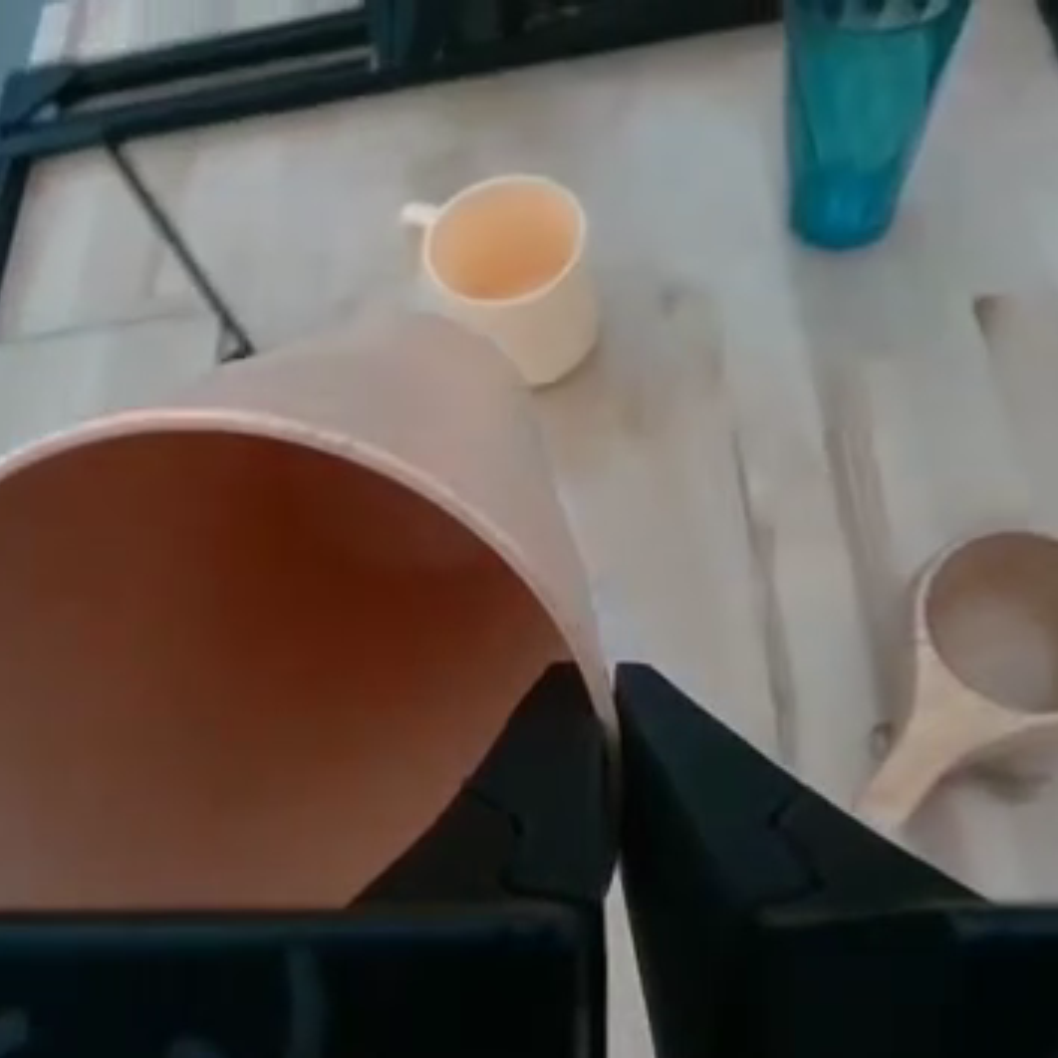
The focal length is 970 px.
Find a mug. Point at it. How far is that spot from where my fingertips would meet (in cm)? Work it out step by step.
Where the fingertips would meet: pixel (605, 716), depth: about 11.0 cm
Mug: pixel (503, 237), depth: about 53.2 cm
Forward = object depth - fingertip depth = 53.2 - 11.0 = 42.2 cm
Right of the fingertips: about -1.7 cm
Down from the fingertips: about -19.0 cm
Straight-line distance = sqrt(forward^2 + right^2 + down^2) = sqrt(42.2^2 + (-1.7)^2 + (-19.0)^2) = 46.3 cm
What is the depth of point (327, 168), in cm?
67.3
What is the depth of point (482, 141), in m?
0.657
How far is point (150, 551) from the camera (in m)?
0.143
